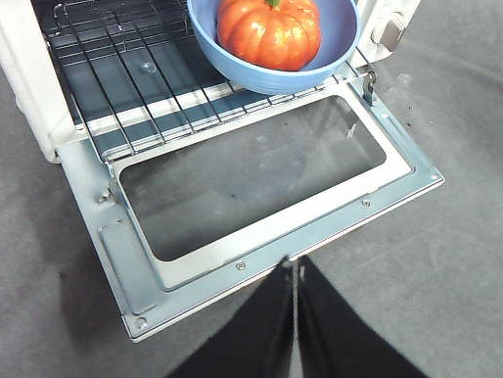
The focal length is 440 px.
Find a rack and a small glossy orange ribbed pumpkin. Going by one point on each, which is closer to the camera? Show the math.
Rack: at (142, 88), depth ≈ 41.7 cm
Small glossy orange ribbed pumpkin: at (267, 21), depth ≈ 33.6 cm
Depths: 33.6 < 41.7
Closer: small glossy orange ribbed pumpkin
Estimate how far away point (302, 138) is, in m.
0.455
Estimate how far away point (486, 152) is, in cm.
50.0
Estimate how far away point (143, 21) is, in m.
0.448
